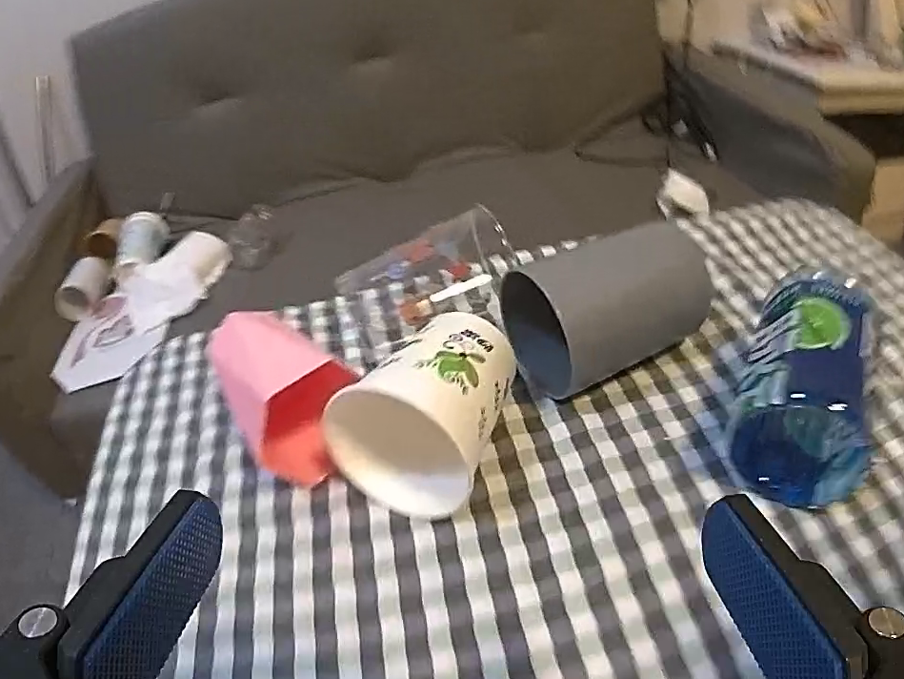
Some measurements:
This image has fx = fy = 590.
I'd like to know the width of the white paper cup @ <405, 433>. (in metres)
Around 0.060 m.
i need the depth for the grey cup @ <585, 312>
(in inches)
Around 10.5 in.
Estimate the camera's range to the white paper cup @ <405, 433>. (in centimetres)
Around 24.2 cm.
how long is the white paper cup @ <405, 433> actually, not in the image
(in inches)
Around 3.8 in.
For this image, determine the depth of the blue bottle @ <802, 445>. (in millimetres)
Around 209 mm.
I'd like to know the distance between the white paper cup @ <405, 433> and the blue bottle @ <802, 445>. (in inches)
Around 6.6 in.
